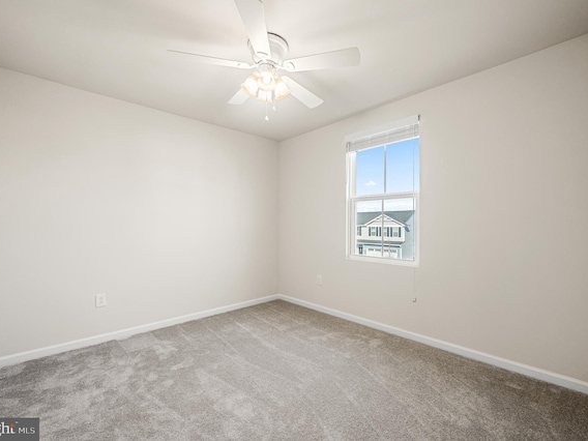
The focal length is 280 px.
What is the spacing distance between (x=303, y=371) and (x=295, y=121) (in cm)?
273

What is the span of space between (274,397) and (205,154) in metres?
2.81

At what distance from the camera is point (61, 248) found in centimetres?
263

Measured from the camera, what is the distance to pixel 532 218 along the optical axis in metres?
2.08

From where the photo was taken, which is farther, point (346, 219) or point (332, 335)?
point (346, 219)

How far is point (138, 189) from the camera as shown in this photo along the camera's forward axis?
3.07 m

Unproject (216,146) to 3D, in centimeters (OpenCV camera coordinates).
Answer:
(-100, -96, 370)

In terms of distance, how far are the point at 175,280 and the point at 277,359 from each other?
64.0 inches

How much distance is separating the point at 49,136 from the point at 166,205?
116 cm

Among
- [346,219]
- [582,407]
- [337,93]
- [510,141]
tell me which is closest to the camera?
[582,407]

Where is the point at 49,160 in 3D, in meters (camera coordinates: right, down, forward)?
(-2.18, -0.53, 2.57)

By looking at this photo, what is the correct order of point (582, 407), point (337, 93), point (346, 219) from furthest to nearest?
point (346, 219) → point (337, 93) → point (582, 407)

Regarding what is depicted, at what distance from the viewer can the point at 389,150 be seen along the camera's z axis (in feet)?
10.2

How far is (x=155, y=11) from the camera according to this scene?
1.73 m

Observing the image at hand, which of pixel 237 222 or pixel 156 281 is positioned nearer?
pixel 156 281

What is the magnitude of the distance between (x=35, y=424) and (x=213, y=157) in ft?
9.40

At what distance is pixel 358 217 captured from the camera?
11.2ft

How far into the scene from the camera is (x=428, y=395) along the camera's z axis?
1874mm

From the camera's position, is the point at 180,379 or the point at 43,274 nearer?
the point at 180,379

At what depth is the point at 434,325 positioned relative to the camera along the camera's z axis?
2637 mm

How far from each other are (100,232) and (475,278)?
138 inches

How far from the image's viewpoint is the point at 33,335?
97.6 inches

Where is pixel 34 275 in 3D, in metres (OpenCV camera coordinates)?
(-2.25, 0.48, 2.50)
